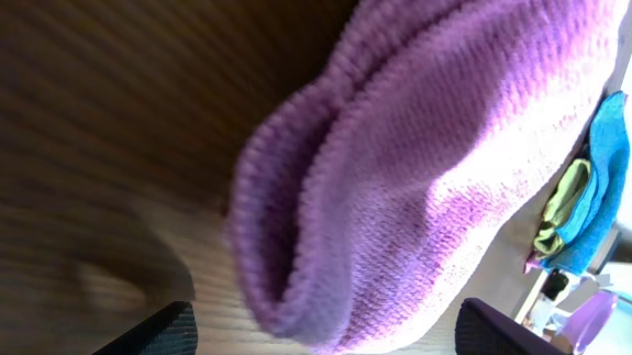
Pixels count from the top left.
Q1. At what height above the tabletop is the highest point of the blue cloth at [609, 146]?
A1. 0.069 m

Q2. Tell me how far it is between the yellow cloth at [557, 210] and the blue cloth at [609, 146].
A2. 0.125 m

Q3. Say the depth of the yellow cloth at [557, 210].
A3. 0.532 m

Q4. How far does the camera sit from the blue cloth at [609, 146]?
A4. 0.534 m

